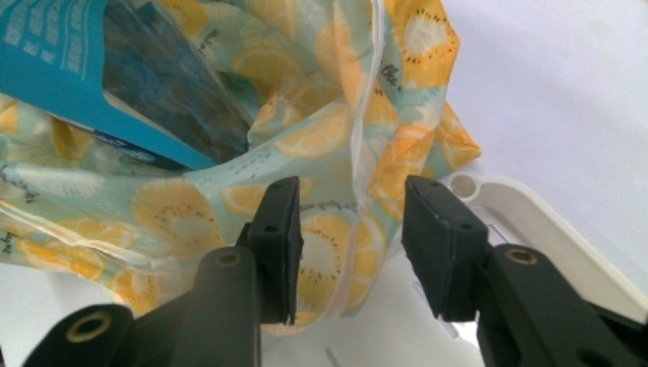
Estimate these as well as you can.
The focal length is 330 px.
estimated depth of point x=188, y=172: 13.6 centimetres
est. distance point x=259, y=176 to point x=109, y=78: 6.1 centimetres
more distant of point x=616, y=136 / point x=165, y=153: Point x=616, y=136
point x=414, y=133 camera depth: 13.3 centimetres
point x=274, y=193 distance from lens: 9.0 centimetres
point x=259, y=176 camera distance: 13.3 centimetres
